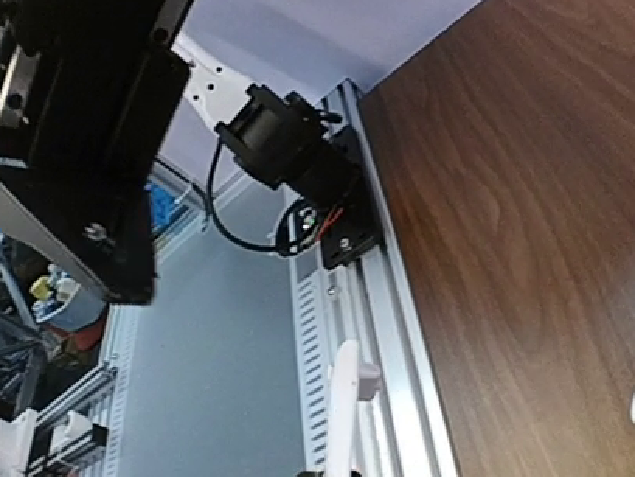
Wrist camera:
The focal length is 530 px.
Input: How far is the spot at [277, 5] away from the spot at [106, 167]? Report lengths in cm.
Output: 51.9 centimetres.
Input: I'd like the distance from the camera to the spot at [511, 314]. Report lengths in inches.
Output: 13.8 inches.
